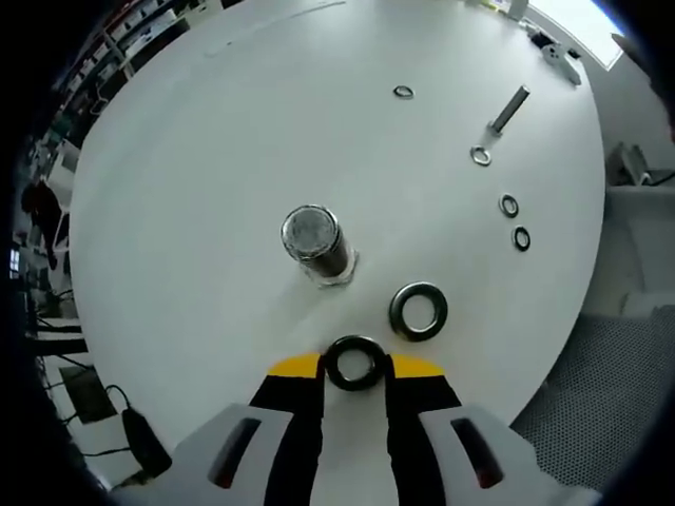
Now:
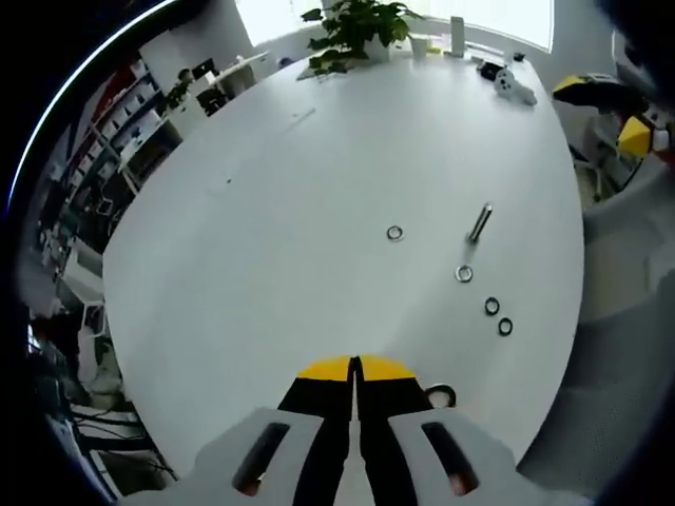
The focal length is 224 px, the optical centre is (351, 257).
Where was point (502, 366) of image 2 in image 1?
[512, 291]
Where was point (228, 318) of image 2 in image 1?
[174, 159]
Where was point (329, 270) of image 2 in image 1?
[311, 107]
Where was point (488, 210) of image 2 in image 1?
[524, 91]
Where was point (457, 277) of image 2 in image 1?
[472, 157]
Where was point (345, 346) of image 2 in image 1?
[302, 192]
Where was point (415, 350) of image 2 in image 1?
[401, 221]
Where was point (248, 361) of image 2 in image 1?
[176, 207]
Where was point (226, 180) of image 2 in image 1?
[226, 43]
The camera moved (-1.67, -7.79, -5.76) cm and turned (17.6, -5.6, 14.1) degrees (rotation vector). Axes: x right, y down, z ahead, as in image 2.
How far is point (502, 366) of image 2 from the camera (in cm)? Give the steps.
Match in image 1: (512, 291)
Lens distortion: too large to triangulate
Depth ≈ 16.5 cm
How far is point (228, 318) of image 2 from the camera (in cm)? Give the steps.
Match in image 1: (174, 159)
Lens distortion: too large to triangulate
Depth ≈ 24.2 cm
